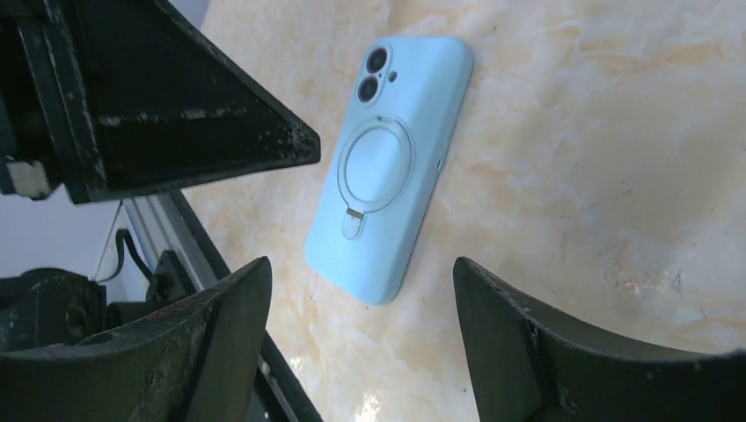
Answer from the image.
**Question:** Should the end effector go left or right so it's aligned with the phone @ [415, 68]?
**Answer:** Right.

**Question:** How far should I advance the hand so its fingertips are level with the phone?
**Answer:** 0.114 m in the pointing direction.

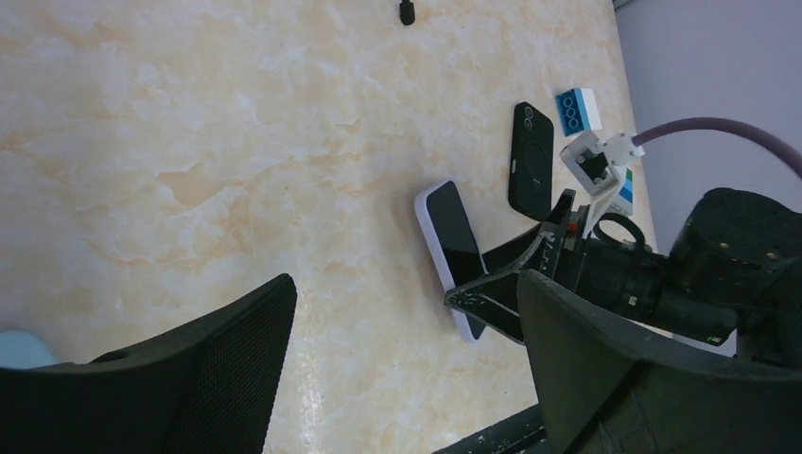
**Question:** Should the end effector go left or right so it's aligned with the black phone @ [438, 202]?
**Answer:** Right.

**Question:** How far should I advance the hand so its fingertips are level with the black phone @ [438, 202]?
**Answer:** 0.176 m in the pointing direction.

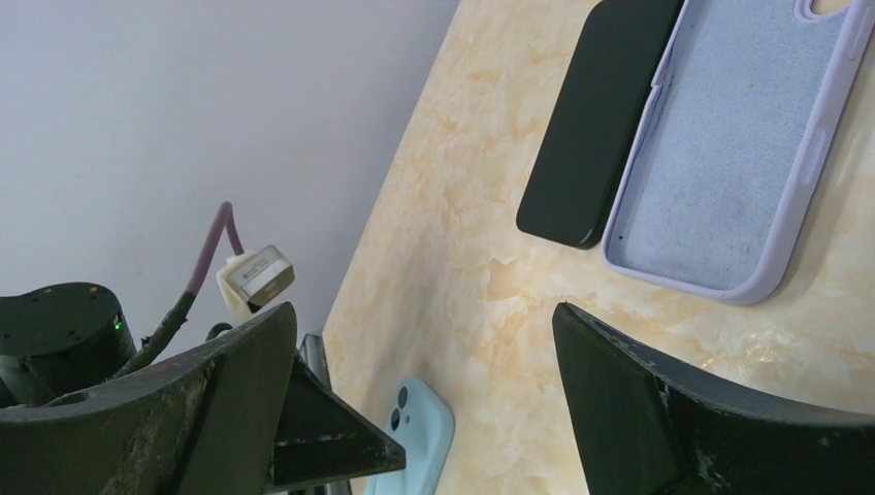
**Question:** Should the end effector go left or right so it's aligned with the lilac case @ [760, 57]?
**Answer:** Right.

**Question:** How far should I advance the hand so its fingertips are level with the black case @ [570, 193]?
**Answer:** 0.101 m in the pointing direction.

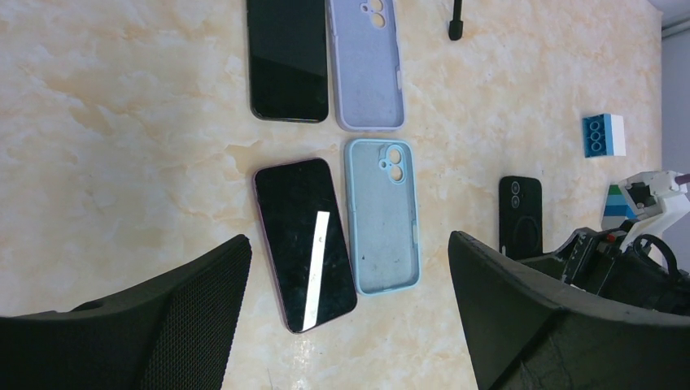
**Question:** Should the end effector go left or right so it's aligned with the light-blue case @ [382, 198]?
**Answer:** Right.

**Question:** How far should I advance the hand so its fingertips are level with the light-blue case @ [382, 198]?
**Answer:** 0.146 m in the pointing direction.

